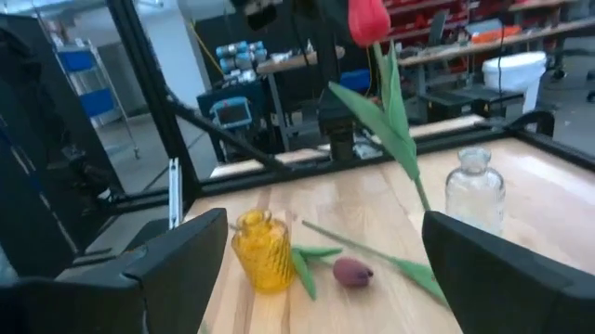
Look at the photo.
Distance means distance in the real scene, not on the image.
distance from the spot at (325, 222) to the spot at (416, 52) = 115 inches
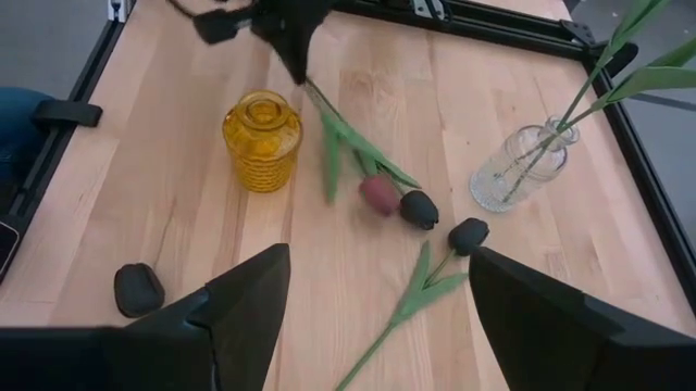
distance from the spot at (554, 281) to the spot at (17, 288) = 15 inches
